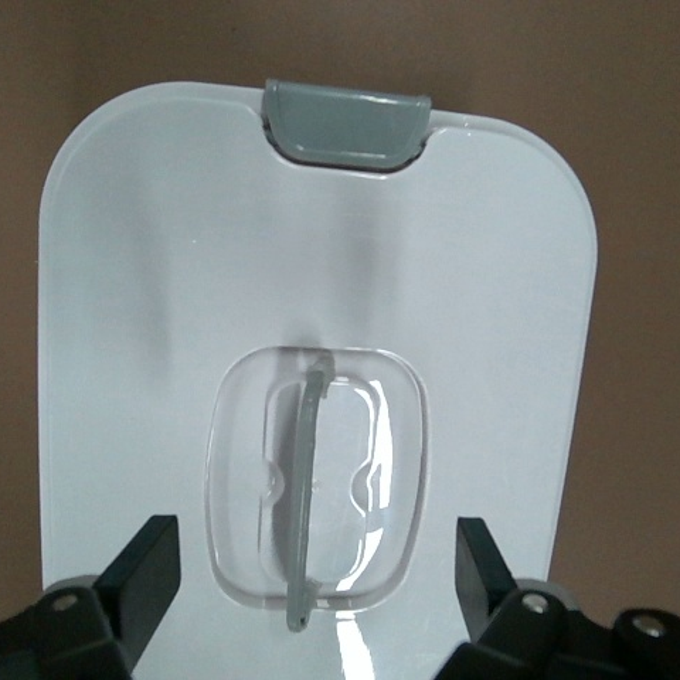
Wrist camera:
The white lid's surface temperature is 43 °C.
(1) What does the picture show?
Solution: A white lid with a grey clip and a grey handle over a clear oval panel sits against a brown surface, with two black gripper fingers at the bottom.
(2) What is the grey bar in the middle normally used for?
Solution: It looks like a handle, used for lifting or carrying.
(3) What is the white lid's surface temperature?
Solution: 43 °C
(4) Should the arm shift up or down, in the image from its camera, to be aimed at the white lid at <489, 284>? Reply in plain English.
Solution: Pointing the TCP at the white lid at <489, 284> means moving it in the image up.
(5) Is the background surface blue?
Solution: No, the background surface is brown.
(6) does the gripper need to shift left to line up with the white lid at <489, 284>
Solution: No
